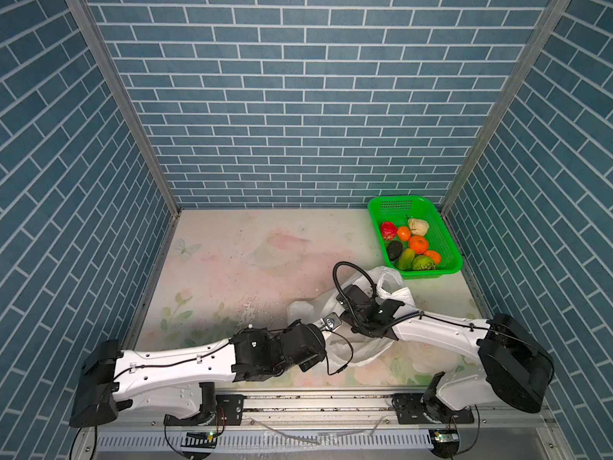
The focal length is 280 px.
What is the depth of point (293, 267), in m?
1.055
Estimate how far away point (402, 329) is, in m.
0.589
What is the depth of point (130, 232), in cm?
94.1
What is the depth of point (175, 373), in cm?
44.4
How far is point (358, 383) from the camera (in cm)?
80.1
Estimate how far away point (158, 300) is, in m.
0.963
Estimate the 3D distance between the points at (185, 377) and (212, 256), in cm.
66.3
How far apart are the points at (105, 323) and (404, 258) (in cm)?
97.8
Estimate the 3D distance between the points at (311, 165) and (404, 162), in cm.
36.1
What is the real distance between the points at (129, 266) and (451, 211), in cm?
129.5
